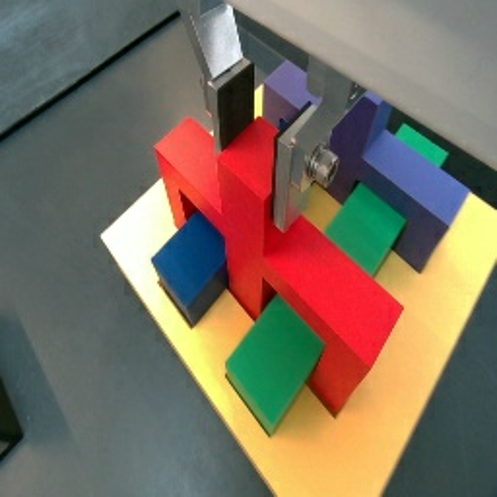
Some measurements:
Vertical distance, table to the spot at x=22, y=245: 0.0 centimetres
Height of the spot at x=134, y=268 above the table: 5.4 centimetres
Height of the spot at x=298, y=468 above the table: 5.5 centimetres
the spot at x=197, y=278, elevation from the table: 8.1 centimetres
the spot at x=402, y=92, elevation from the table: 20.8 centimetres
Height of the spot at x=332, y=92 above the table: 18.4 centimetres
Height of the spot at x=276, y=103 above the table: 8.3 centimetres
